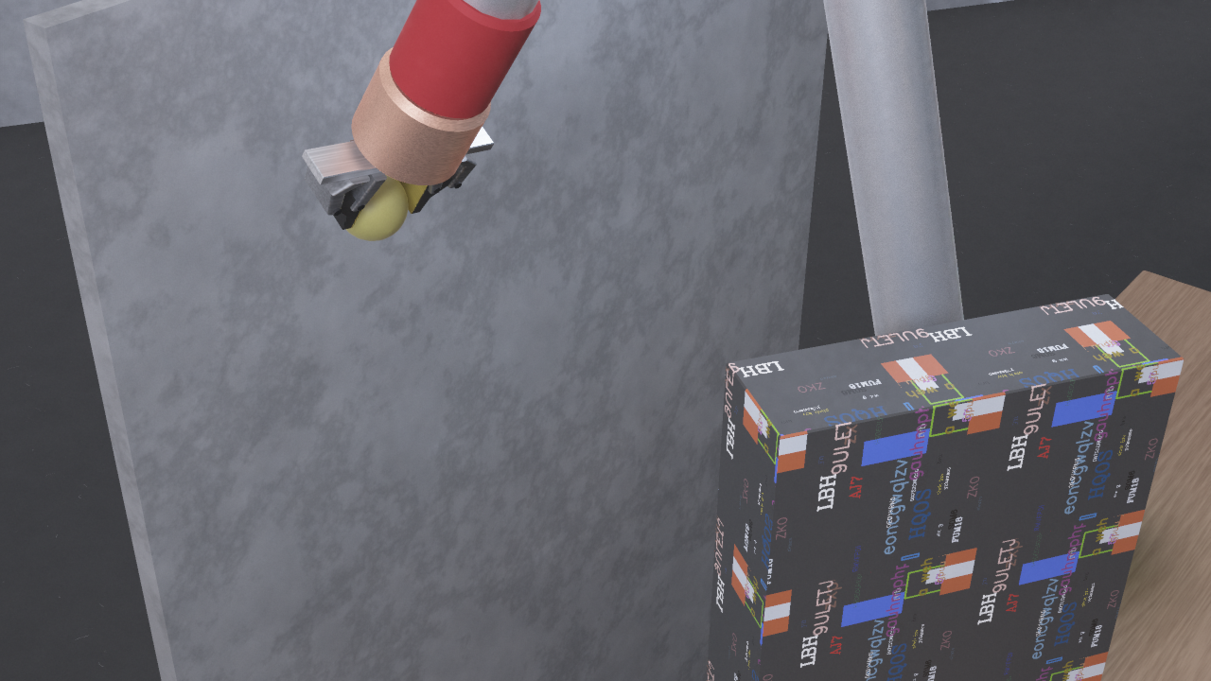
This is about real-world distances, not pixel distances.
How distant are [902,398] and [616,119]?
637 mm

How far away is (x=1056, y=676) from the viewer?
0.775 meters

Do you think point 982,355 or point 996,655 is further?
point 996,655

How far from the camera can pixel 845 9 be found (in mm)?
703

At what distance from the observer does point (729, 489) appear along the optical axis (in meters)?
0.697

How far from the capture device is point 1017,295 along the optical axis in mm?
2879

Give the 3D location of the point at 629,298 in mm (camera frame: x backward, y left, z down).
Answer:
(-1356, -22, -38)

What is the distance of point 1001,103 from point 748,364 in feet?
10.285

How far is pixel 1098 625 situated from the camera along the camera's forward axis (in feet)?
2.507

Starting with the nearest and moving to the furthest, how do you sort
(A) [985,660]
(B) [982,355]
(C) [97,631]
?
(B) [982,355]
(A) [985,660]
(C) [97,631]

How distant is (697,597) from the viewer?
169.4cm

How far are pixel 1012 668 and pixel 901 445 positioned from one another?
0.584 ft

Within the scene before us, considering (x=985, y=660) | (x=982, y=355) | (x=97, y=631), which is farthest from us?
(x=97, y=631)

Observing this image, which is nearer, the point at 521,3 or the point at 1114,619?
the point at 521,3

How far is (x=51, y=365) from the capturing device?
265.3 centimetres

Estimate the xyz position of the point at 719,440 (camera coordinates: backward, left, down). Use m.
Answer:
(-1.600, -0.120, 0.105)

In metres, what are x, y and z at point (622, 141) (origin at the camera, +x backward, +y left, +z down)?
(-1.260, -0.014, -0.165)

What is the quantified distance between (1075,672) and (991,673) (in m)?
0.053

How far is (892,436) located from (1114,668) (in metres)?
0.391

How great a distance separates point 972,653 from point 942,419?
15.4 cm

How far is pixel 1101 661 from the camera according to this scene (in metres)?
0.781

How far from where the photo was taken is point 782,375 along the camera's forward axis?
0.665 m

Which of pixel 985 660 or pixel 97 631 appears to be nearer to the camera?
pixel 985 660
